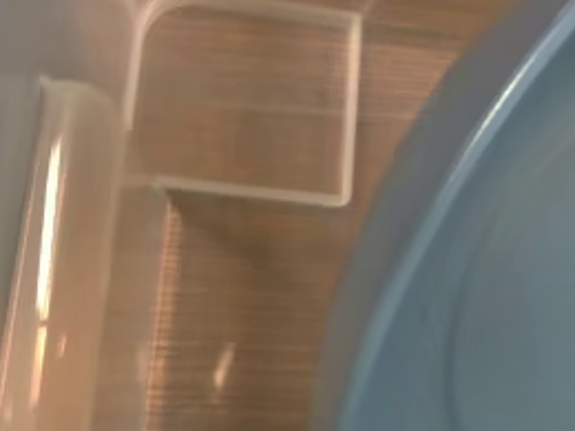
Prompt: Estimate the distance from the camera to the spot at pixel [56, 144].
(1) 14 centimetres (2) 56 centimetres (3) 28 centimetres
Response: 1

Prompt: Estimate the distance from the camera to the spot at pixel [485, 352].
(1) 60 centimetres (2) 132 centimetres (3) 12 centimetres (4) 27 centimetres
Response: 3

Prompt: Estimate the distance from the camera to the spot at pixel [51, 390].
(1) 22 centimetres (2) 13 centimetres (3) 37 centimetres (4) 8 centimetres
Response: 2

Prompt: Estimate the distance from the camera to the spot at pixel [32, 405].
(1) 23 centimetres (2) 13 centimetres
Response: 2

